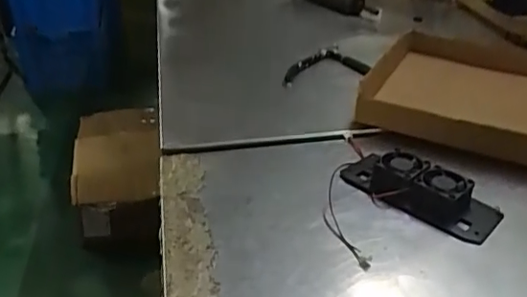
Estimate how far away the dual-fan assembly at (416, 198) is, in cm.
48.6
